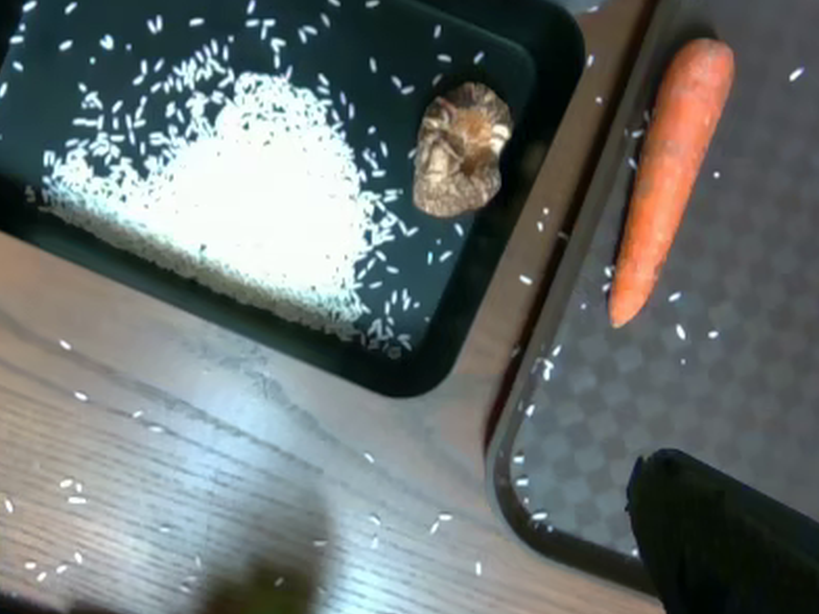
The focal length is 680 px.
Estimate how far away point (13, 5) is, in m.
0.338
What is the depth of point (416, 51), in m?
0.330
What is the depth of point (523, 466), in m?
0.336
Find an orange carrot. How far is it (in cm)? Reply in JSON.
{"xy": [698, 78], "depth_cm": 30.1}
